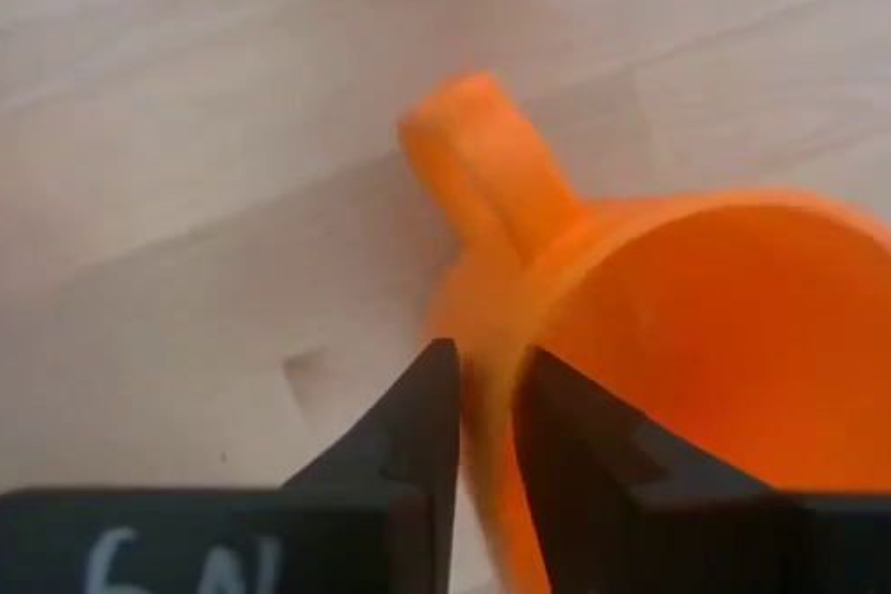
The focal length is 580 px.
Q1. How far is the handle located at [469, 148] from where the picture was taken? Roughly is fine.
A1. Approximately 11 cm.

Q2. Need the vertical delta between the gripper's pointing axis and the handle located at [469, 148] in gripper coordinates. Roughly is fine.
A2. Roughly 4 cm up.

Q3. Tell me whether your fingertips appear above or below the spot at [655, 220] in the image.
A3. The fingertips appear below the spot at [655, 220] in the image.

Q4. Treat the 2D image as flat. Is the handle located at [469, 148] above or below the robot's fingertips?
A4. The handle located at [469, 148] appears above the robot's fingertips in the 2D image.

